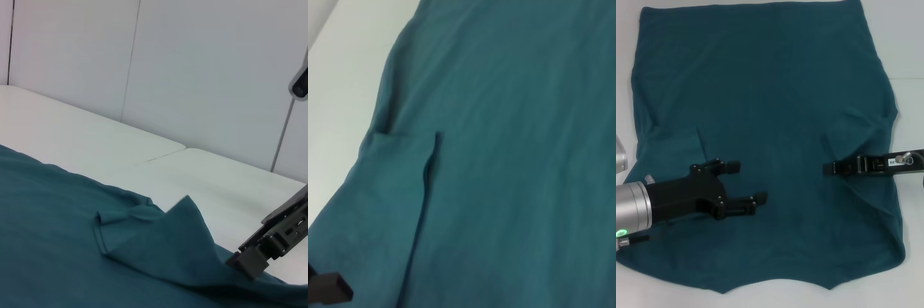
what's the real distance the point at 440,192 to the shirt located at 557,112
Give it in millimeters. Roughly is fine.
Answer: 112
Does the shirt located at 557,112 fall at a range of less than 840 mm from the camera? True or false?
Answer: true
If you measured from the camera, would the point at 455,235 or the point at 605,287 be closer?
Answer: point at 605,287
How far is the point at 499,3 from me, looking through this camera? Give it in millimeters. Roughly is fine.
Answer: 470
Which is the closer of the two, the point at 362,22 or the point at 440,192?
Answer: point at 440,192
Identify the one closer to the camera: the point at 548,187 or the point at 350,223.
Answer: point at 548,187
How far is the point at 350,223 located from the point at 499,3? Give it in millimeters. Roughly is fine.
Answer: 253
